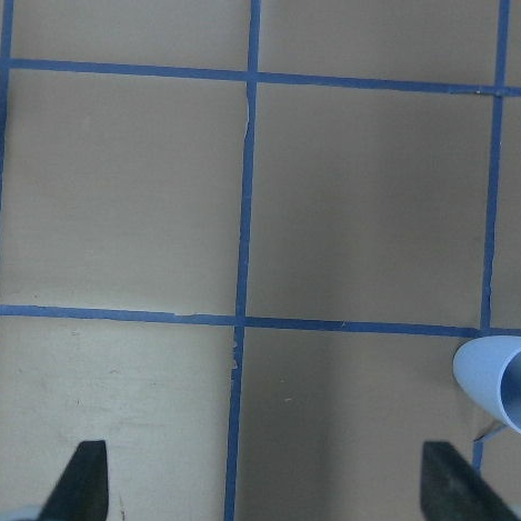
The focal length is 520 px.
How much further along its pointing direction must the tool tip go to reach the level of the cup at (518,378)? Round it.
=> 0.33 metres
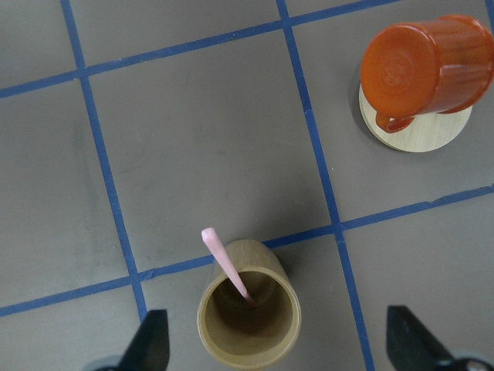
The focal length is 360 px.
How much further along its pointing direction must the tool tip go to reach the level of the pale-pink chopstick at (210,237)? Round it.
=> 0.04 metres
